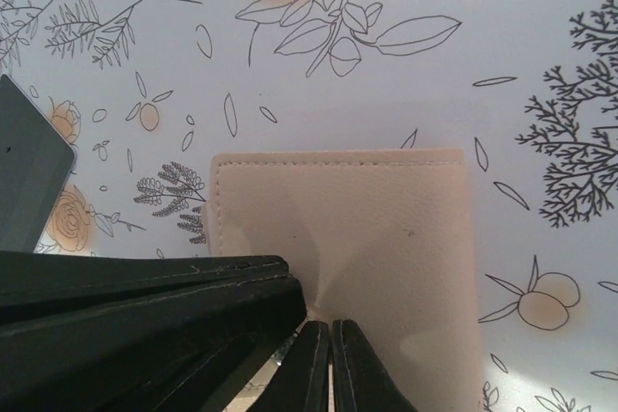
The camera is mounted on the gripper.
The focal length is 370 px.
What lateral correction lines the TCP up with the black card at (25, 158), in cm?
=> left by 13.6 cm
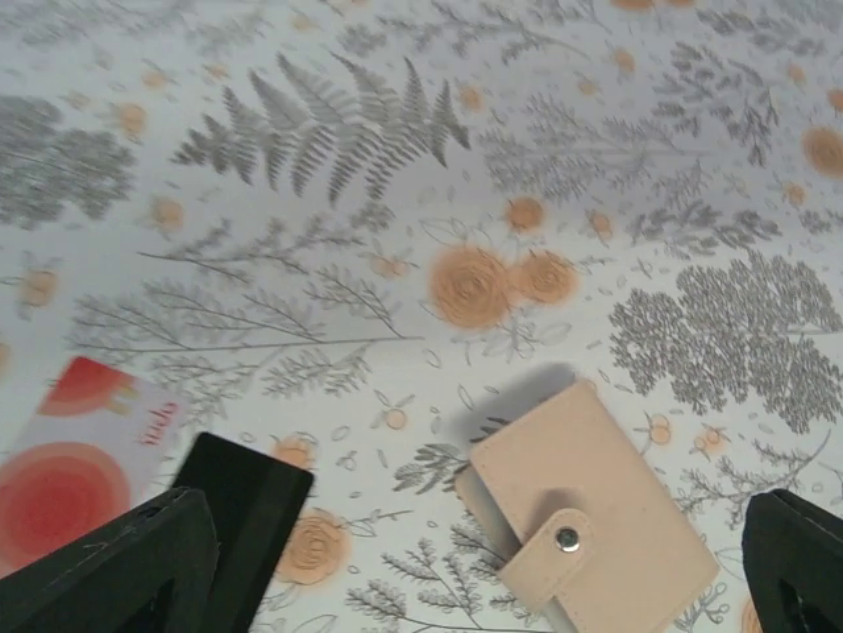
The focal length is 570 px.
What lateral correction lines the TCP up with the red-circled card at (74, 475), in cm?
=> left by 16.3 cm
